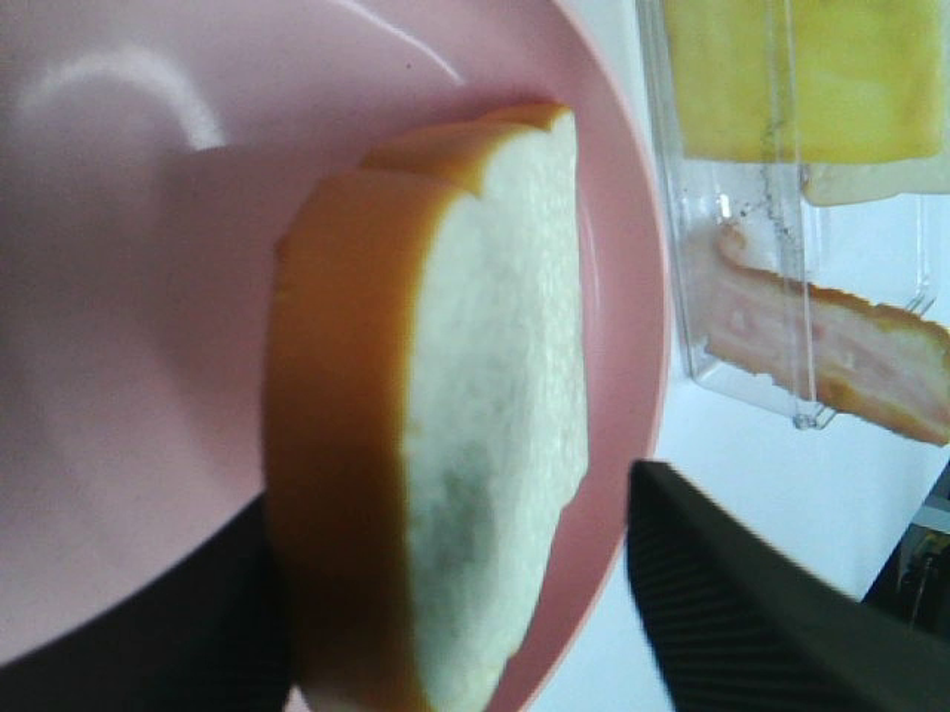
If I poke the bacon strip on its right side, will it slide toward the centre of the photo?
yes
Does the bacon strip come after or before the image centre in a left-to-right scan?
after
